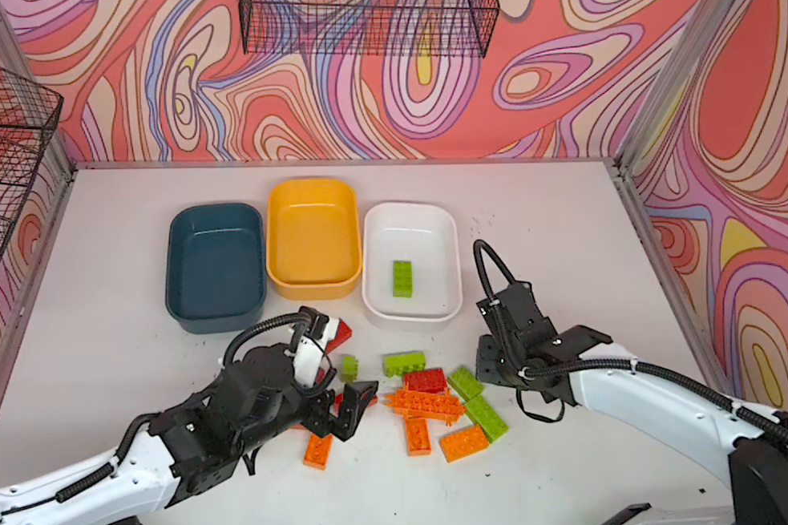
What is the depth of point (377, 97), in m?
1.178
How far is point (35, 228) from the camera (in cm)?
117.2
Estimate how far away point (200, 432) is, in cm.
60.0
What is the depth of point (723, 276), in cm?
99.1
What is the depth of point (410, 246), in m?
1.116
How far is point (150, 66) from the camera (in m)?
1.115
